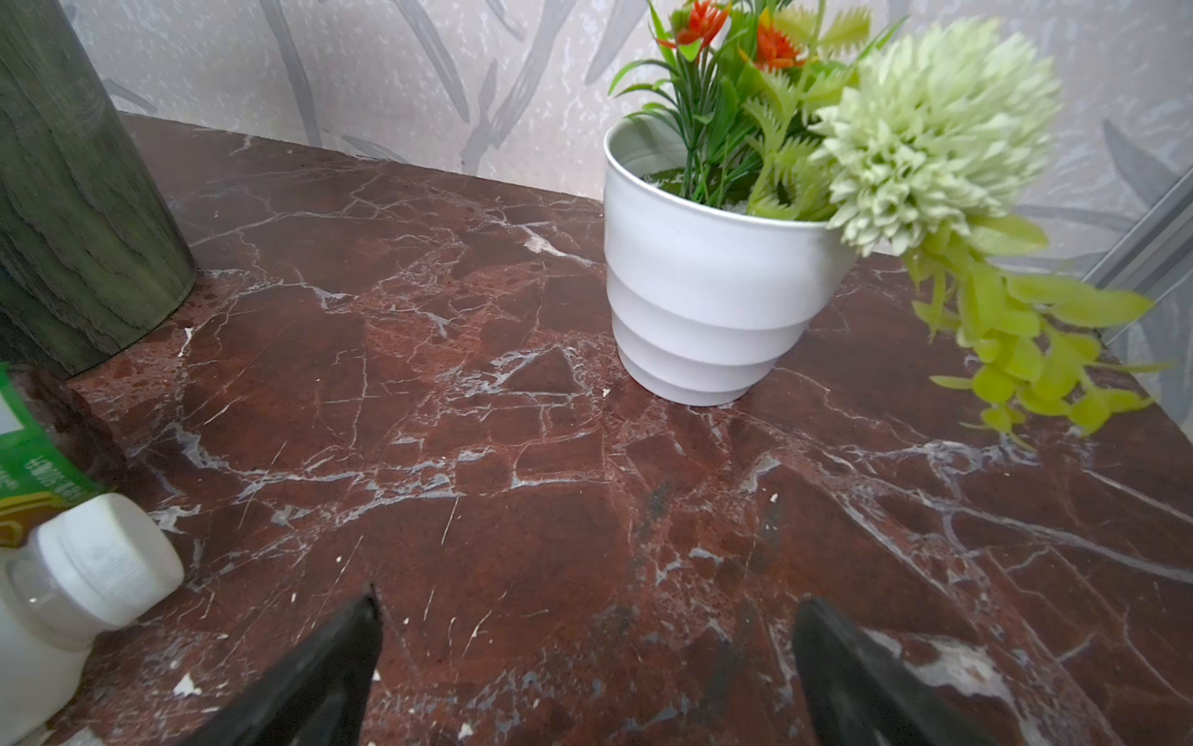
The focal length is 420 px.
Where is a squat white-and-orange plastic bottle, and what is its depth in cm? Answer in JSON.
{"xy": [97, 566], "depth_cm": 13.3}
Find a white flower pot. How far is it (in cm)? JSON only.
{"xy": [722, 283], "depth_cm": 17.0}
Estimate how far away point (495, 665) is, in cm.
15.4
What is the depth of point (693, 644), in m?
0.162
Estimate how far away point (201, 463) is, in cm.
20.3
